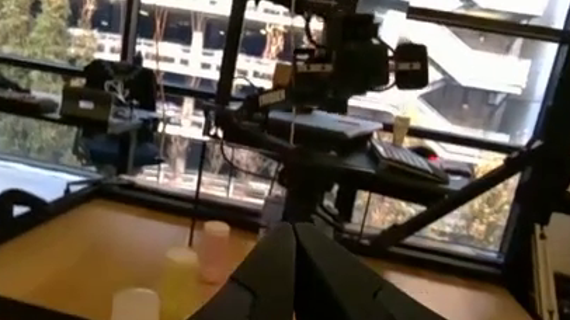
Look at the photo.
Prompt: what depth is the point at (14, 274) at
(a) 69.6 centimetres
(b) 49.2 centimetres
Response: (b)

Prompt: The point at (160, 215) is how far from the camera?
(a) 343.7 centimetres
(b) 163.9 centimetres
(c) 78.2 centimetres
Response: (c)

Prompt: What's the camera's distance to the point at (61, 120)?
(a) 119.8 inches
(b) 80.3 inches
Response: (b)

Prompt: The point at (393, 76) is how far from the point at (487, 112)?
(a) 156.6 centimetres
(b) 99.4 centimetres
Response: (a)

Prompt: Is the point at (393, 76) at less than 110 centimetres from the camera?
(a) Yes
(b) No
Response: (a)

